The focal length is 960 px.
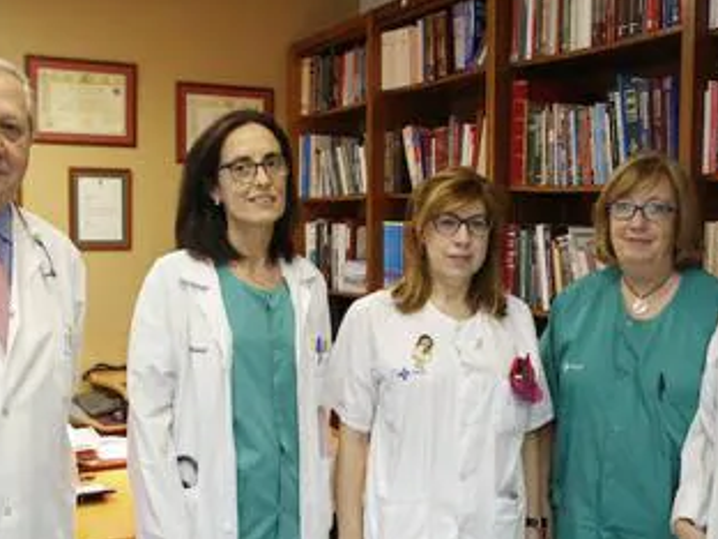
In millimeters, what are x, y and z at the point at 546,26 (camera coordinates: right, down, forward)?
(627, -808, 3204)

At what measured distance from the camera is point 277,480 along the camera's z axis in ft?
6.18

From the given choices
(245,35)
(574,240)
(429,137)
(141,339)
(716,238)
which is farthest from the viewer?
(245,35)

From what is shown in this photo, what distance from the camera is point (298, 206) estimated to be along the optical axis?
6.82 ft

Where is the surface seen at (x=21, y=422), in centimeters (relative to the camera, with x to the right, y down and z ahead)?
(-54, 24, 154)

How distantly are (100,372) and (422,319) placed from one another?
2.72 meters

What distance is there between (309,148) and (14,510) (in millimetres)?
3222

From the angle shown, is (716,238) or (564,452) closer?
(564,452)

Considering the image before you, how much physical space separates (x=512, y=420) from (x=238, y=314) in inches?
23.1

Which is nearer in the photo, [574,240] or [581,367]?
[581,367]

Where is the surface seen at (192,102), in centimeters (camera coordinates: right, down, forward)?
(-78, -78, 455)

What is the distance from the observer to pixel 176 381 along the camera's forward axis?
1.85 m

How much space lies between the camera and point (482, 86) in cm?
380

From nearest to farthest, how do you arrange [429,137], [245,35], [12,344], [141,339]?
1. [12,344]
2. [141,339]
3. [429,137]
4. [245,35]

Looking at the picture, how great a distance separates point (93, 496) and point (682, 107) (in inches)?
72.7

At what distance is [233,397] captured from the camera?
6.08 feet

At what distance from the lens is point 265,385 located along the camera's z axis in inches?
74.3

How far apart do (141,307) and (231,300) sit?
0.56ft

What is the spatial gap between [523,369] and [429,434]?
0.23 metres

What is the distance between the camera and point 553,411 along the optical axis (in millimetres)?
2041

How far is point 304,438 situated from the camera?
6.25 feet

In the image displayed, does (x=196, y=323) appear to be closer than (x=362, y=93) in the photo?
Yes

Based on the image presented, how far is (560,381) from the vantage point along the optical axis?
6.68 ft
